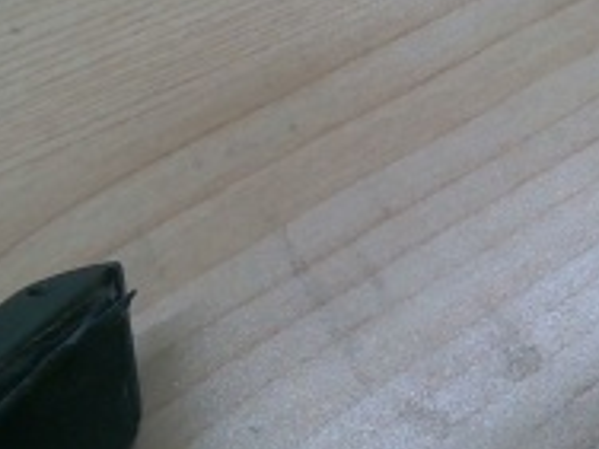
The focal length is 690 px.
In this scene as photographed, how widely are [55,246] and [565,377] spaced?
0.082m

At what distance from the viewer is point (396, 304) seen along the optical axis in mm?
104

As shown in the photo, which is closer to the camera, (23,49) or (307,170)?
(307,170)

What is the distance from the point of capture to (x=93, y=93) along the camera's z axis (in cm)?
13.1

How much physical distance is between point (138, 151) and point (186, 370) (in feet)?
0.134

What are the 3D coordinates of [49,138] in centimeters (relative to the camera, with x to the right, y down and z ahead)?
(-4.3, -1.5, 12.7)

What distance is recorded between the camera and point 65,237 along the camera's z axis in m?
0.117

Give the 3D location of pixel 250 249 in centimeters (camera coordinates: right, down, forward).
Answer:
(-0.7, 0.4, 11.2)

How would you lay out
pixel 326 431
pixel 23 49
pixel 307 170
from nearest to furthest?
1. pixel 326 431
2. pixel 307 170
3. pixel 23 49

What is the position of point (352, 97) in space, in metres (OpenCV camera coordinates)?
(0.010, -0.022, 0.123)

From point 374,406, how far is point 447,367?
12mm

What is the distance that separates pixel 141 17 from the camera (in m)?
0.139

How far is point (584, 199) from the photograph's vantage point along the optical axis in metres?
0.107

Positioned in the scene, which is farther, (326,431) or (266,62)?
(266,62)

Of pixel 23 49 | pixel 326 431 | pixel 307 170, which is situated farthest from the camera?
pixel 23 49

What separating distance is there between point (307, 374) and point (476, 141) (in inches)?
1.90

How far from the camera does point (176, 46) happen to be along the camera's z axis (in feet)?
0.440

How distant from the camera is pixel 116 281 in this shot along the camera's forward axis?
8.7 centimetres

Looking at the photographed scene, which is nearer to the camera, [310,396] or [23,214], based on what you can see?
[310,396]

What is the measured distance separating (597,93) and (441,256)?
0.042m

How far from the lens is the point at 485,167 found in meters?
0.113

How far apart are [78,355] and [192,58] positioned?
7.1 centimetres

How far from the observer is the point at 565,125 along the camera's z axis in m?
0.114
